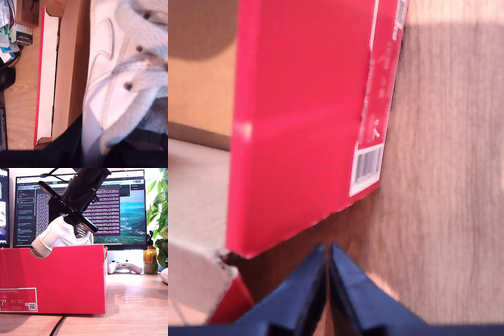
From the lens, the shoebox @ x=302, y=101 is about 9.5 centimeters away.
The range from the camera to the spot at x=386, y=134 is 18.5 centimeters.
The spot at x=501, y=269 and the spot at x=295, y=199 differ in depth, and the closer of them is the spot at x=295, y=199.
As the crow flies, the shoebox @ x=302, y=101 to the spot at x=285, y=38 is 1.7 centimeters.
Between the spot at x=360, y=96 and the spot at x=285, y=38, the one that lies farther from the camera is the spot at x=360, y=96.
The picture puts the spot at x=341, y=107 at a depth of 11.8 centimeters.
Straight-line distance, the spot at x=356, y=301 to the spot at x=501, y=269: 10.9 centimeters.
